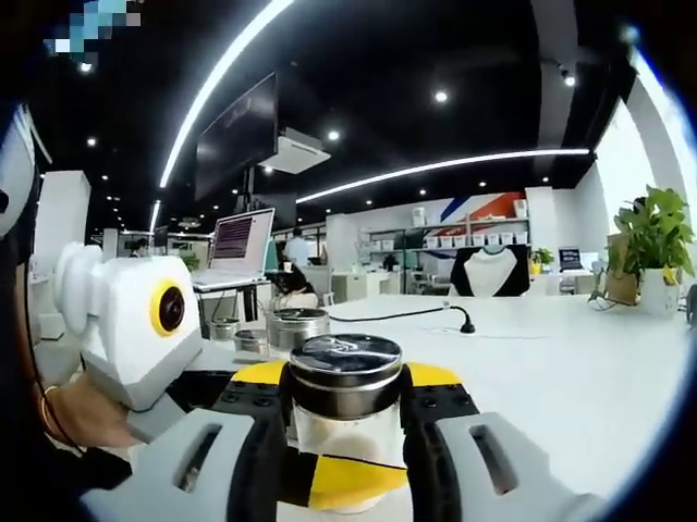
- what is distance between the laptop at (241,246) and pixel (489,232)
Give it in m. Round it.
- About 4.9m.
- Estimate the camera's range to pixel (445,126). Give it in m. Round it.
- About 2.8m.
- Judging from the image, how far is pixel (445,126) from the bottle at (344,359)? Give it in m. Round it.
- About 3.7m.
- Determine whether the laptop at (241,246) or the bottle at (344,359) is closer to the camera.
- The bottle.
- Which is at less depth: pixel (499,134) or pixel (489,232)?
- Pixel (499,134).
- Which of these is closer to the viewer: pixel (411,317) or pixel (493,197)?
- Pixel (411,317).
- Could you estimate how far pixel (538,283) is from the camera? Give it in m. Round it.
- About 2.0m.
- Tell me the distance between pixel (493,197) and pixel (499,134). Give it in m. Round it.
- About 2.0m.
